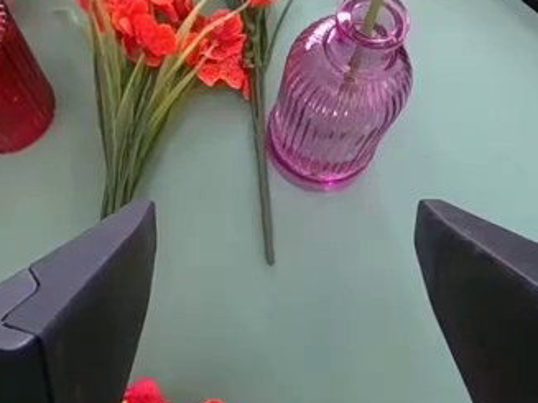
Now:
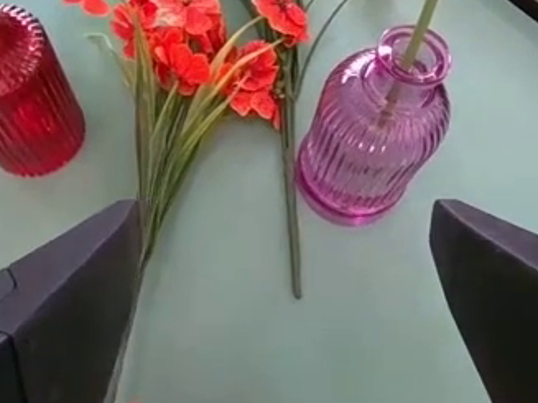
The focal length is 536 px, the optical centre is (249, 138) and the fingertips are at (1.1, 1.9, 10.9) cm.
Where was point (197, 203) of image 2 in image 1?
[169, 174]
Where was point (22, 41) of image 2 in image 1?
out of view
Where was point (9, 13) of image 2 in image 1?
out of view
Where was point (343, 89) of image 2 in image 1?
[306, 56]
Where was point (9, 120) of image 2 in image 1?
out of view
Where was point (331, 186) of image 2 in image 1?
[299, 153]
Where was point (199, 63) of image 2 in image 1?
[165, 33]
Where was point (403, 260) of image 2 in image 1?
[373, 226]
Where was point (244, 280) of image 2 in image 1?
[217, 249]
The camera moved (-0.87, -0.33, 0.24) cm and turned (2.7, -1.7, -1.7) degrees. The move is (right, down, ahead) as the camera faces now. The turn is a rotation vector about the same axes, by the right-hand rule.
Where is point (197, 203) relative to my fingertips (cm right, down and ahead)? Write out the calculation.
In image 1: (169, 174)
Lens distortion: small
Without the rotation = (169, 174) rotated by (-2.7, 1.7, 1.7) degrees = (183, 197)
Parallax in x = 183 - 197 = -14 px
Pixels from centre = 183 - 249 = -66 px
Depth = (focal length × move right - pixels from centre × move ahead) / parallax = (536 × (-0.87) - (-66) × 0.24) / (-14) = (-466.32 - (-15.84)) / (-14) = -450.48 / (-14) = 32.2 cm
Right of the camera = (x - centre x) × depth / focal length = (197 - 249) × 32.2 / 536 = -3.1 cm
Down from the camera = (y - centre y) × depth / focal length = (203 - 138) × 32.2 / 536 = 3.9 cm
Offset = (right, down, depth) - fingertips = (-3.1, 3.9, 32.2) - (1.1, 1.9, 10.9) = (-4.2, 2.0, 21.3) cm
Is that point where the fingertips would close? no
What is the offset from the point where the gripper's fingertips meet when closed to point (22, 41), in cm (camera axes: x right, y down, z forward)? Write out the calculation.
In image 1: out of view, so can't triangulate
Estimated depth ≈ 25.0 cm
Right of the camera = (x - centre x) × depth / focal length = (22 - 249) × 25.0 / 536 = -10.6 cm
Down from the camera = (y - centre y) × depth / focal length = (41 - 138) × 25.0 / 536 = -4.5 cm
Offset = (right, down, depth) - fingertips = (-10.6, -4.5, 25.0) - (1.1, 1.9, 10.9) = (-11.7, -6.4, 14.1) cm
Is that point where the fingertips would close? no
